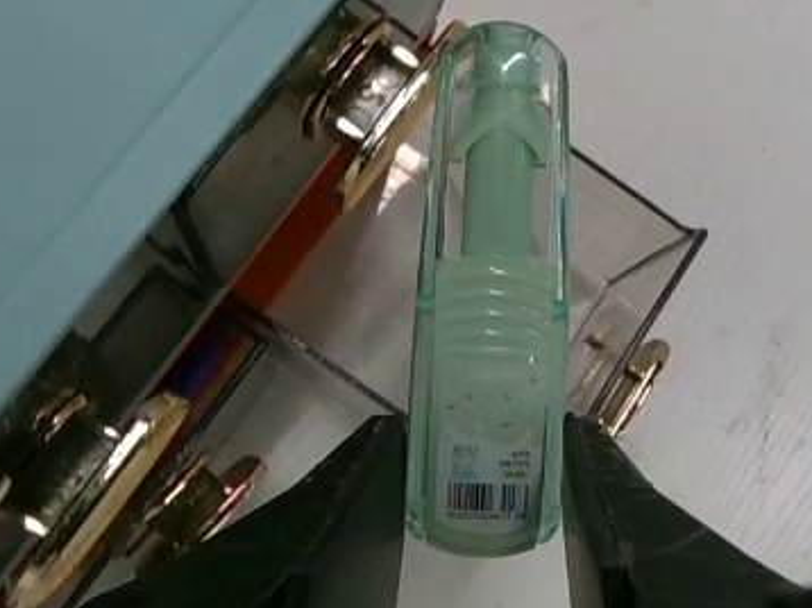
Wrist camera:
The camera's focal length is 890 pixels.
In real life, the green pen at (491, 345) is about 8.2 centimeters long.
The green pen at (491, 345) sits 13.6 centimeters from the camera.
The green pen at (491, 345) is approximately 2.3 centimeters in width.
